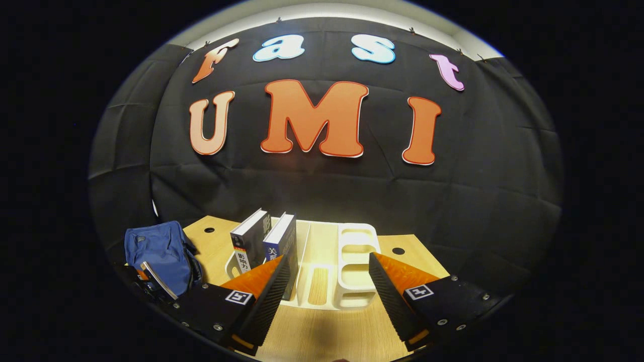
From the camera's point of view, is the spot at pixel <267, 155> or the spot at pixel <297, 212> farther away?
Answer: The spot at pixel <297, 212>.
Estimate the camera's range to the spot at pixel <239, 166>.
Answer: 55.7 cm.
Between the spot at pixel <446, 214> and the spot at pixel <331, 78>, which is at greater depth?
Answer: The spot at pixel <446, 214>.
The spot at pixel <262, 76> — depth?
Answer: 43.2 cm.
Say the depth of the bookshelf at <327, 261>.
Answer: 47.0 cm.
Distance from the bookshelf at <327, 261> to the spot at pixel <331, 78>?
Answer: 69.3 cm.
